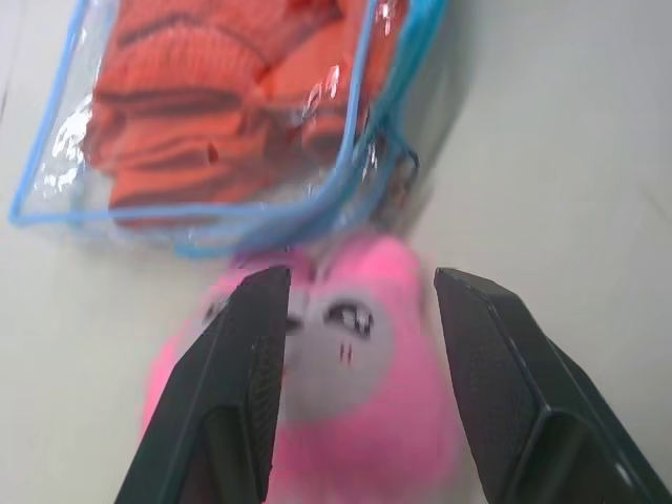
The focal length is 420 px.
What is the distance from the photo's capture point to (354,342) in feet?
0.394

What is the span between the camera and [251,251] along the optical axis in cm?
16.9

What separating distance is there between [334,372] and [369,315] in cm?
2.0

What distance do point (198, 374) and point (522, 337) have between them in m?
0.052

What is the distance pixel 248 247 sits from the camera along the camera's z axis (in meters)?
0.169

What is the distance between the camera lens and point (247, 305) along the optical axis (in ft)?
0.257

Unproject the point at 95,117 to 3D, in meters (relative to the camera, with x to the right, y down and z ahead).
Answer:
(-0.115, -0.065, 0.194)

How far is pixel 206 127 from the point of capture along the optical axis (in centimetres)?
16.7

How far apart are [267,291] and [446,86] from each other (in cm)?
12.9

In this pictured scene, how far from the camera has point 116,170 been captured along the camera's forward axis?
192 mm

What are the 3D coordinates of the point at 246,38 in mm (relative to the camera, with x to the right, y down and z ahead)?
(-35, -85, 161)

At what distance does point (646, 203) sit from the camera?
0.132 meters

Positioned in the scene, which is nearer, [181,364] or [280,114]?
[181,364]

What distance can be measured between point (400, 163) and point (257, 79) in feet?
0.212

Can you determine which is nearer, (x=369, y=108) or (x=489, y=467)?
(x=489, y=467)

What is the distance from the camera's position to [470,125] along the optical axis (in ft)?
0.533

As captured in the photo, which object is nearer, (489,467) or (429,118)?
(489,467)

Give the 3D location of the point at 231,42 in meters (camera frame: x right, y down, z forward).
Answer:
(-0.041, -0.084, 0.162)

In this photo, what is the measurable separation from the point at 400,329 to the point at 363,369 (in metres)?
0.016

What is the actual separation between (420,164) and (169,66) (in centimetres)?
10.9

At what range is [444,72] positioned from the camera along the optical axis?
0.559ft
